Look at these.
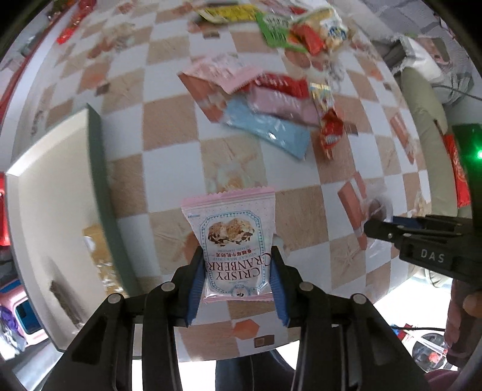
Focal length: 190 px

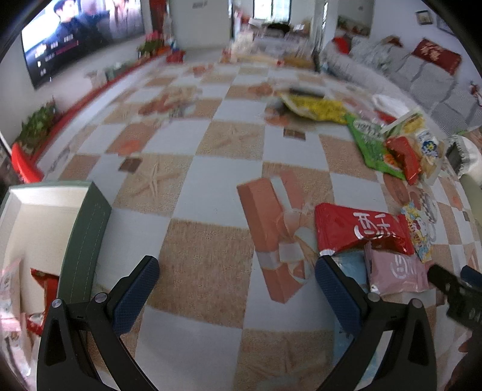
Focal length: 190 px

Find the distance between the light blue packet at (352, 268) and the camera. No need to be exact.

10 cm

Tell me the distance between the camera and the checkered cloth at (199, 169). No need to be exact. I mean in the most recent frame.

16 cm

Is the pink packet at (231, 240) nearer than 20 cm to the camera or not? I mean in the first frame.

yep

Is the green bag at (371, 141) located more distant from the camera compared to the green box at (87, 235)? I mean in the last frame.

yep

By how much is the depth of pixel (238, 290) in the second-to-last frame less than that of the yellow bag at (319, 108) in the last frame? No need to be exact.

9 cm

